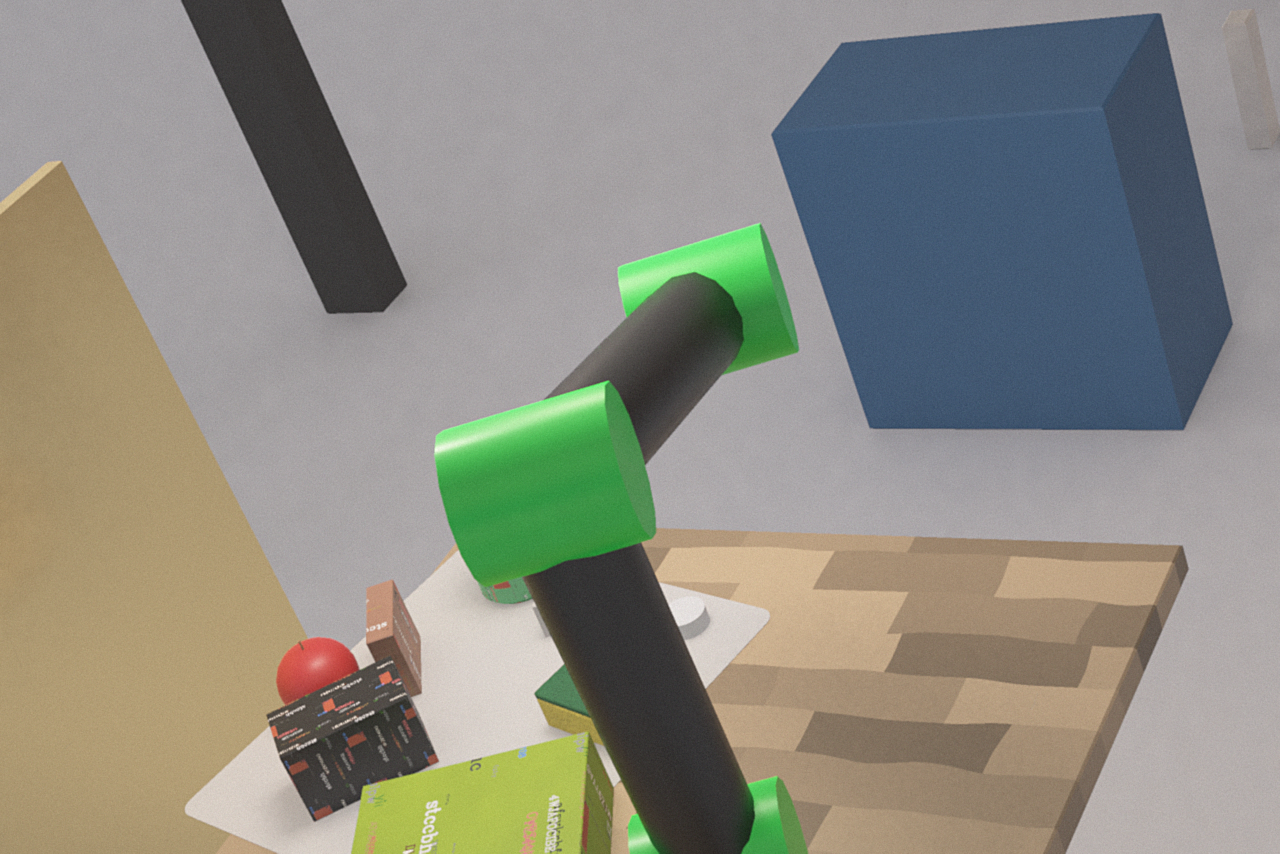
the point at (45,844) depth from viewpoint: 2.28 m
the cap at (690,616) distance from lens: 2.05 m
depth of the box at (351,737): 1.99 m
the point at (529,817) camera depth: 1.82 m
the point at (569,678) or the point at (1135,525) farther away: the point at (1135,525)
